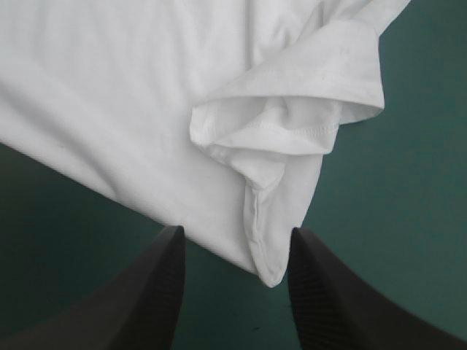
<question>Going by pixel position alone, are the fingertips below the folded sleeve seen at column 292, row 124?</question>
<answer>Yes</answer>
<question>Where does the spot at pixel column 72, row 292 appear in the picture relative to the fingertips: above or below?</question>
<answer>Below</answer>
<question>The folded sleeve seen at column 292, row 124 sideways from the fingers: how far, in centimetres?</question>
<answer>4.3 cm right</answer>
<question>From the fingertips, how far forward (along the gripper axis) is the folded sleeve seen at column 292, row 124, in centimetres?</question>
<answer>About 15.8 cm</answer>
